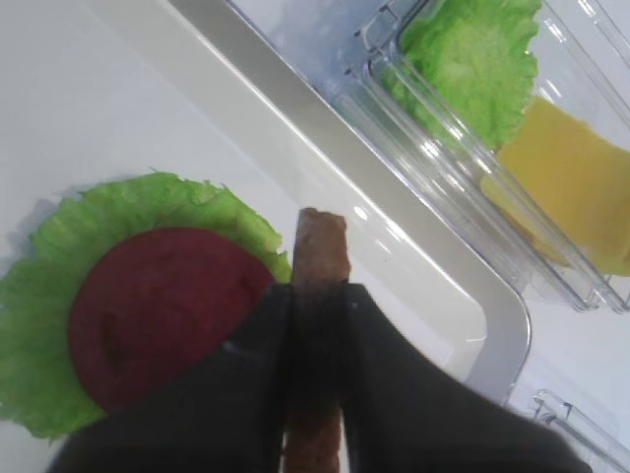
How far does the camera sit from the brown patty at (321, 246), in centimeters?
13.0 centimeters
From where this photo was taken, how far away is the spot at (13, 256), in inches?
7.7 inches
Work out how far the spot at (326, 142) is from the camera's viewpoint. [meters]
0.259 meters
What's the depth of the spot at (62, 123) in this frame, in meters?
0.210 meters
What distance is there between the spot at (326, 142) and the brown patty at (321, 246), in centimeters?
13.8 centimeters
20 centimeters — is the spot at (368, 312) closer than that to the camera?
Yes
